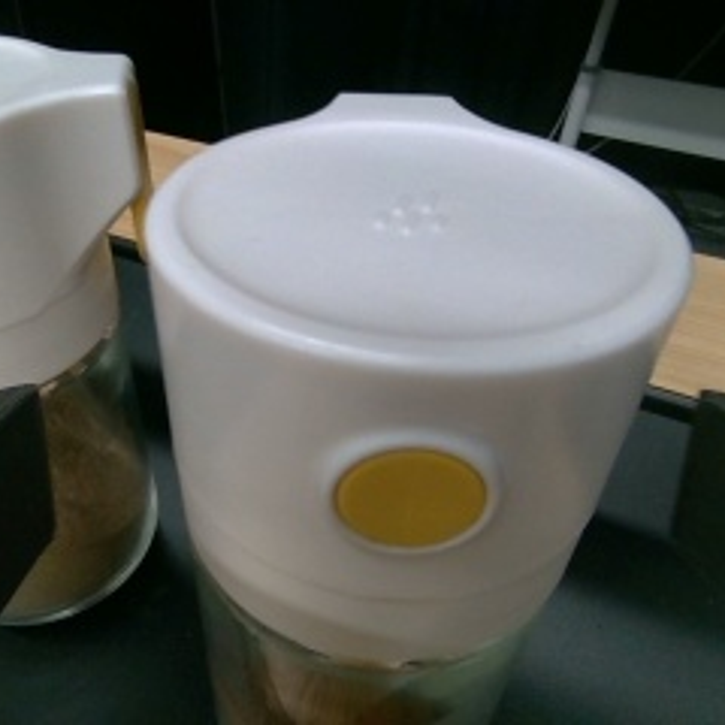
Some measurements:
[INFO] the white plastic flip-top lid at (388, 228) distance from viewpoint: 71 millimetres
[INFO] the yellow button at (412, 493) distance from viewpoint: 61 millimetres
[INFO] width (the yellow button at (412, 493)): 14 millimetres
